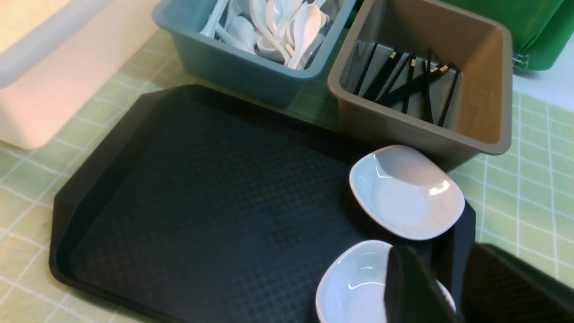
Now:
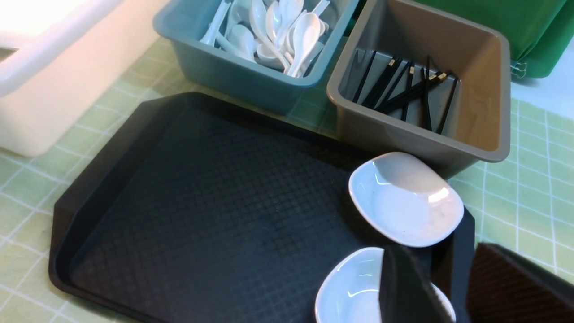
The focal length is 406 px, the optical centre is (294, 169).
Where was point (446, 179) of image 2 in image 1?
[447, 172]
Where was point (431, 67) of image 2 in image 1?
[433, 59]
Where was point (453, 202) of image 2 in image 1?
[454, 195]
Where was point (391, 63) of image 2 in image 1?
[392, 55]
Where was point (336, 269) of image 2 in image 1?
[337, 262]
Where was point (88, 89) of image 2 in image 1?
[87, 82]
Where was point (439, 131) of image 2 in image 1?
[441, 123]
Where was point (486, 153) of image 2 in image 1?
[487, 146]
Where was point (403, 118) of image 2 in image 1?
[404, 111]
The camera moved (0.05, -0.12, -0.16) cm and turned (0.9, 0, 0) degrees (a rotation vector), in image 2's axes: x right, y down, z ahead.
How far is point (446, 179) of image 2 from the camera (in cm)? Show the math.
In image 1: (447, 172)
Lens distortion: small
Corrected for the turn = (447, 172) rotated by (-0.9, 0, 0) degrees = (447, 178)
Parallax in x = 447 − 446 = 1 px, too small to triangulate
Depth by eye ≈ 53.2 cm
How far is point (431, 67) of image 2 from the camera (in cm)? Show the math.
In image 1: (433, 59)
Lens distortion: small
Corrected for the turn = (433, 59) rotated by (-0.9, 0, 0) degrees = (432, 66)
Parallax in x = 432 − 431 = 1 px, too small to triangulate
Depth by eye ≈ 67.9 cm
